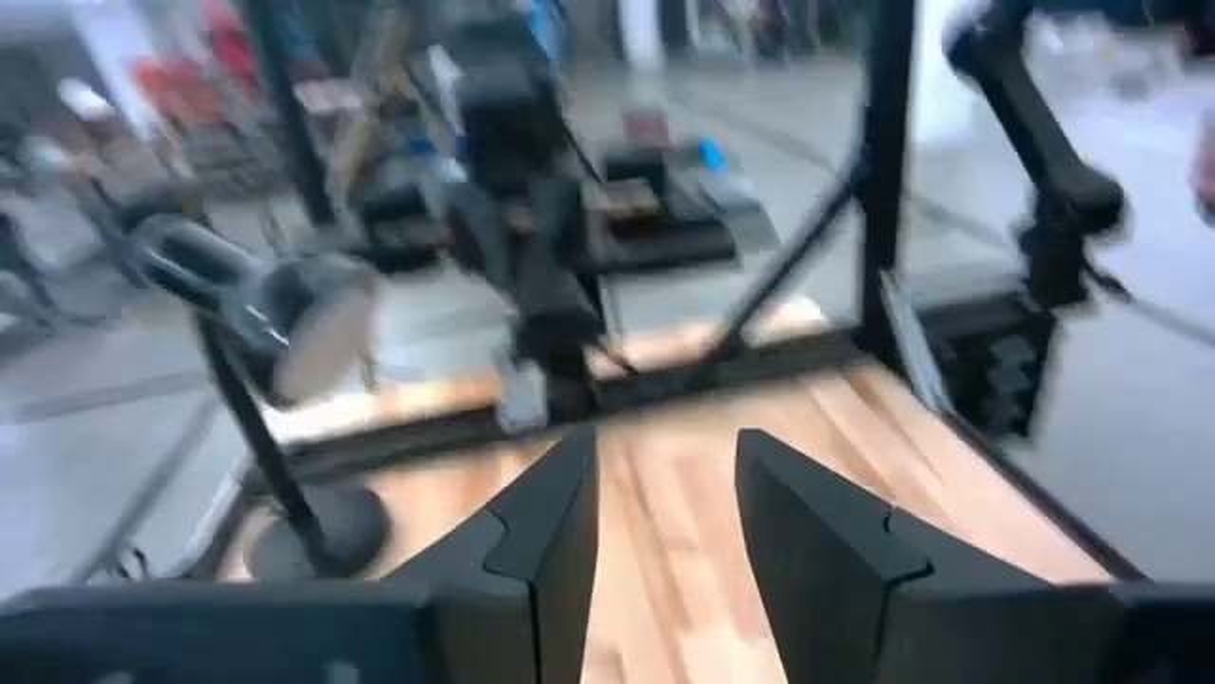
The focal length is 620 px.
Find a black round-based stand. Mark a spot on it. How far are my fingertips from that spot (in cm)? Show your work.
Where the fingertips would meet: pixel (669, 455), depth ≈ 11.0 cm
Black round-based stand: pixel (285, 559), depth ≈ 53.7 cm
Forward = object depth - fingertip depth = 53.7 - 11.0 = 42.7 cm
Right of the fingertips ≈ -29.8 cm
Down from the fingertips ≈ 16.7 cm
Straight-line distance = √(forward² + right² + down²) = √(42.7² + (-29.8)² + 16.7²) = 54.7 cm
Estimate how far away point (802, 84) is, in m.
4.10
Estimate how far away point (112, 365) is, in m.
2.92
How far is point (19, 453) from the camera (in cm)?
238.6
